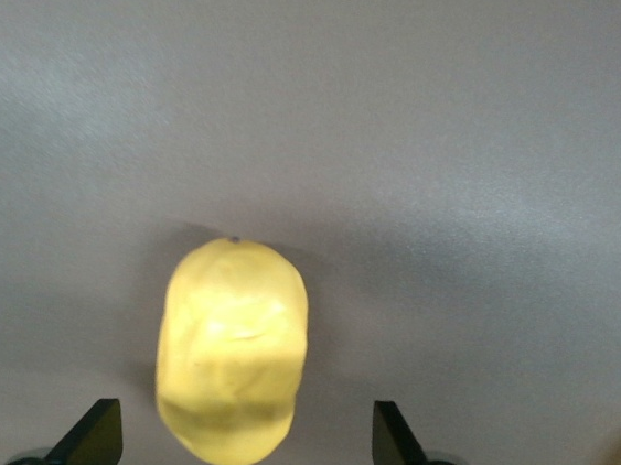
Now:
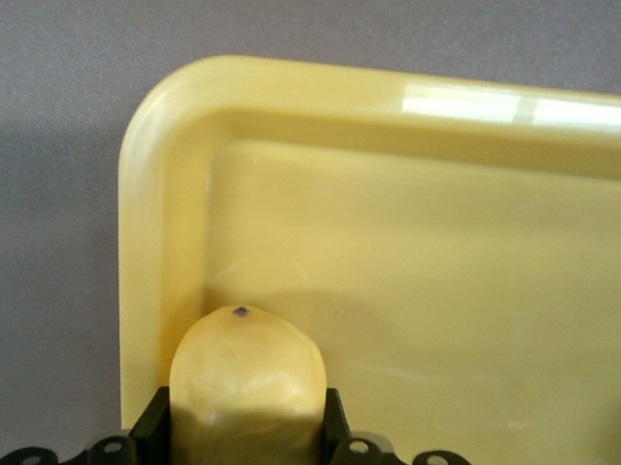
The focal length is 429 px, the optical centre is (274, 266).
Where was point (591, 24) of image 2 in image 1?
out of view
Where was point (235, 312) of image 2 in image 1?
moved
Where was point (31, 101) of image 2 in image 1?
[600, 429]
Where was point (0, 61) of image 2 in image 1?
[592, 398]
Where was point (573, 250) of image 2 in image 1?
out of view
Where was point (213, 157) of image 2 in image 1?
out of view
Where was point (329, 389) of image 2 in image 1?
on the gripper
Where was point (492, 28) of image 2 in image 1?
out of view
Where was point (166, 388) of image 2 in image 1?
on the gripper
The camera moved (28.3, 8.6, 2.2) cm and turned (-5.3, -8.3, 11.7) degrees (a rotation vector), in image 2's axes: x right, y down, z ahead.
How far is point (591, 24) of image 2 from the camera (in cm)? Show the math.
Match in image 1: out of view, so can't triangulate
Estimated depth ≈ 14.1 cm
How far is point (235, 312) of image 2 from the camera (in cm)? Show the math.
Match in image 1: it moved, so can't triangulate
Estimated depth ≈ 14.7 cm
